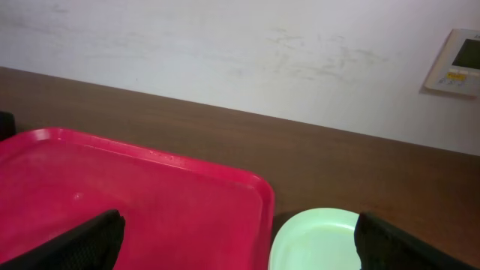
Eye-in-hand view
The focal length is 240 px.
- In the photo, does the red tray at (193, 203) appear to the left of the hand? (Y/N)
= Y
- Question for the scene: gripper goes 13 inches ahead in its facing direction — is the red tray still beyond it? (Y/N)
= N
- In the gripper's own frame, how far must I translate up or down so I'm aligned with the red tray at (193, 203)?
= down: 5.9 inches
